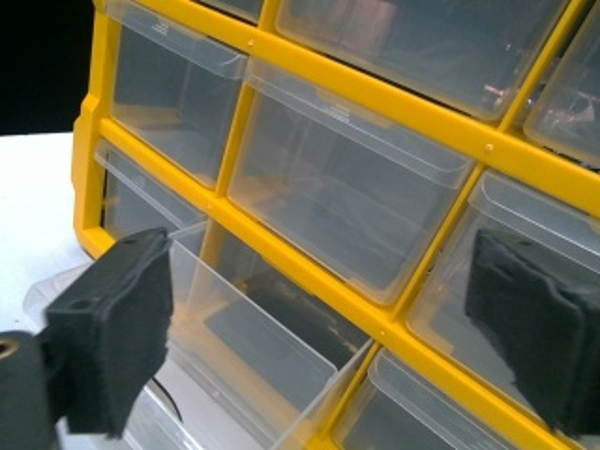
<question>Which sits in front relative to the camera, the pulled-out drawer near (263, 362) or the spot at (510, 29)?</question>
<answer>The spot at (510, 29).</answer>
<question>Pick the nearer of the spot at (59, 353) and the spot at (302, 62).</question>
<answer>The spot at (59, 353).</answer>
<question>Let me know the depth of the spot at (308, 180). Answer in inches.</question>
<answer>Roughly 8.1 inches.</answer>
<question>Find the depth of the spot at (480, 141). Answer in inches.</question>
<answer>Roughly 6.0 inches.</answer>
